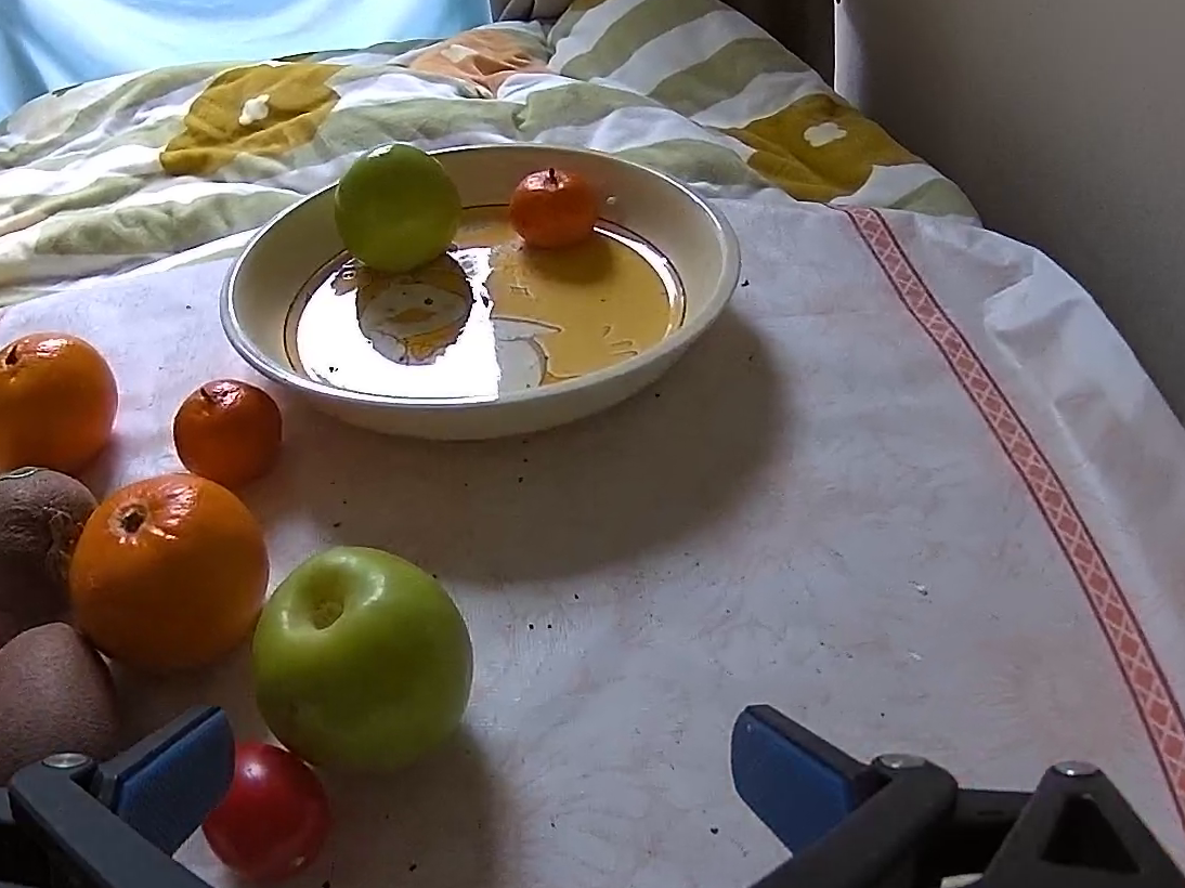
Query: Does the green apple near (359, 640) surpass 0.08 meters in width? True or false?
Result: False.
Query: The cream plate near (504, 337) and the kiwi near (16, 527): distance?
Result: Approx. 0.188 meters.
